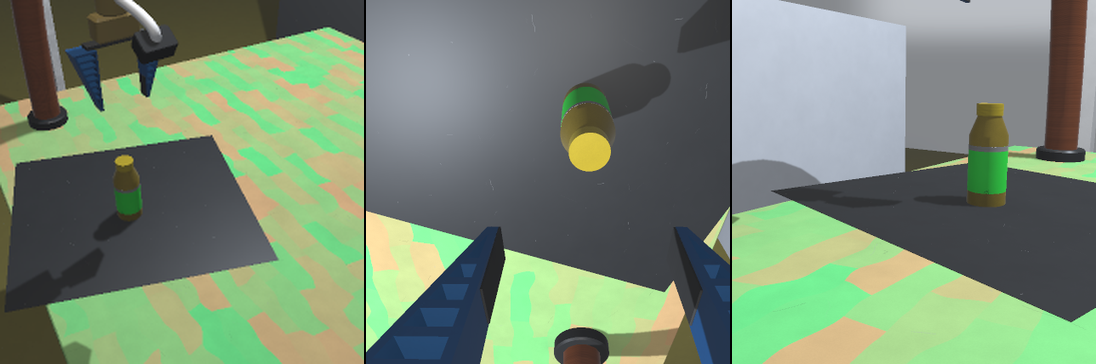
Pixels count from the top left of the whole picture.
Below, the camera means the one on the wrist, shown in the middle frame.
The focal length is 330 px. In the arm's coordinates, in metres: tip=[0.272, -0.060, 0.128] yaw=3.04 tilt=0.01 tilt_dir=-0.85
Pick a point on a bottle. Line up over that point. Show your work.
Bottle: pixel (587, 127)
Going straight down, the gripper lands at: (580, 142)
Error right in the picture ≈ 0.004 m
Error up in the picture ≈ 0.007 m
Picture right, in the arm's axes = (cos(yaw), sin(yaw)) = (cos(3.04), sin(3.04)) = (-0.995, 0.101)
Picture up, in the arm's axes = (-sin(yaw), cos(yaw)) = (-0.101, -0.995)
Move = error right × picture right + error up × picture up = 0.004 × (-0.995, 0.101) + 0.007 × (-0.101, -0.995) = (-0.005, -0.007) m
New position = tip + move = (0.272, -0.060) + (-0.005, -0.007) = (0.267, -0.067) m
Length of the move = √((-0.005)² + (-0.007)²) = 0.009 m
Lined up before moving (within 0.02 m)? 0.009 < 0.02, so yes
